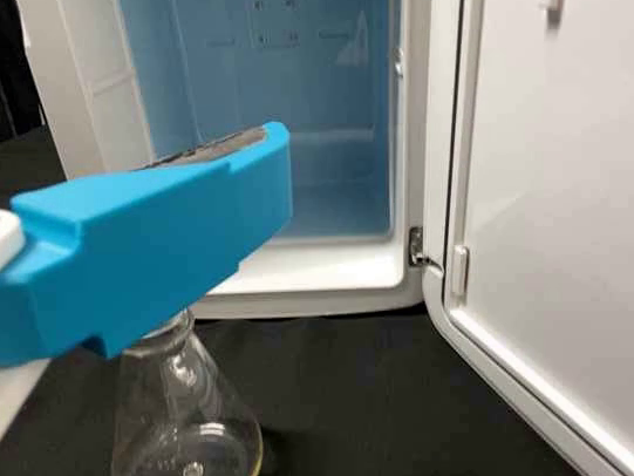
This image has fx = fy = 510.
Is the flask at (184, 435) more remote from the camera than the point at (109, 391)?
no
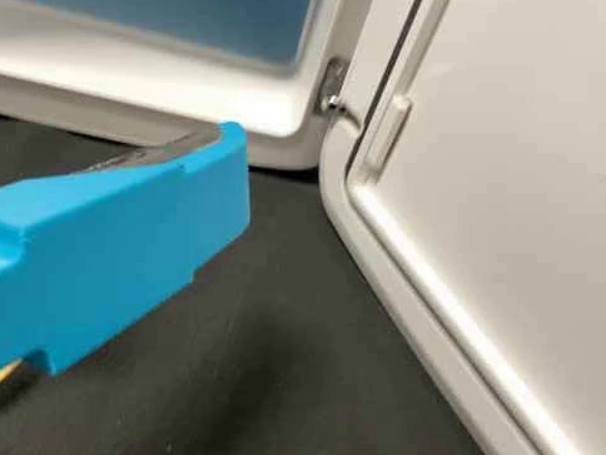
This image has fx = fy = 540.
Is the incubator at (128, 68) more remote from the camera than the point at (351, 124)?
yes
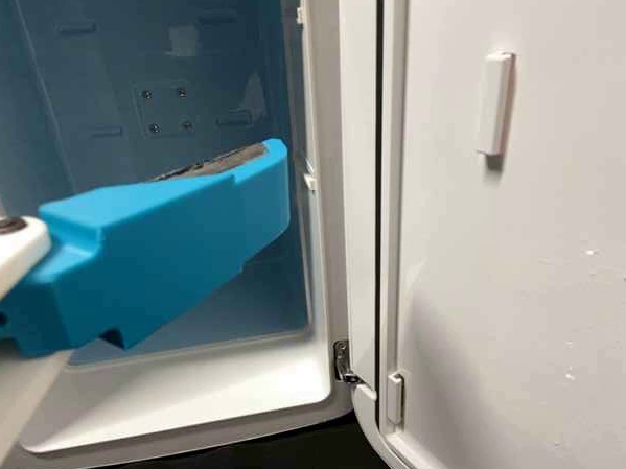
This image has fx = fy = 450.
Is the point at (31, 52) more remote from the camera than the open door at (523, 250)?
yes
